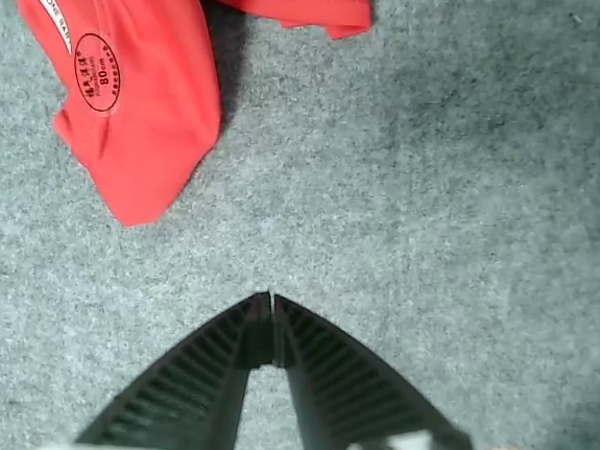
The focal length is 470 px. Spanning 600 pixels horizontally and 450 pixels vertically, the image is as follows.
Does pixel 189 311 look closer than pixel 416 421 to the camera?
No

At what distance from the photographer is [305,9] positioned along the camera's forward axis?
193 millimetres

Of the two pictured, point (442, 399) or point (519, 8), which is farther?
point (442, 399)

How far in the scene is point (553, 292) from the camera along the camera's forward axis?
0.210 meters

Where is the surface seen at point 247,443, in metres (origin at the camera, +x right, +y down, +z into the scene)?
(-0.028, 0.118, 0.255)

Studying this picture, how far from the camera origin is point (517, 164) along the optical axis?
0.668 ft

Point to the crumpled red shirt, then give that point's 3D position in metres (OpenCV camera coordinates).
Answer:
[143, 112], at (-0.070, -0.051, 0.212)

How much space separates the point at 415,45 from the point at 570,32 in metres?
0.060

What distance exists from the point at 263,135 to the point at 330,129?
3.2 centimetres

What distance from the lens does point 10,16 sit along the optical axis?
23.2 centimetres

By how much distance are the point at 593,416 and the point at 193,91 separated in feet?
0.755

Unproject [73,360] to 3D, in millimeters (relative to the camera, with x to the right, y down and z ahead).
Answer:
(-128, 76, 266)

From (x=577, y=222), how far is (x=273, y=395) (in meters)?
0.166

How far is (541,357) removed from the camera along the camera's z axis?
215 millimetres

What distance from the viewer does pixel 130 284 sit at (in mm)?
250

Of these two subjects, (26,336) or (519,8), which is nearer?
(519,8)

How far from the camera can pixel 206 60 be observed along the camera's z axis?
0.183 m

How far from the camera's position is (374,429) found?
0.083 meters
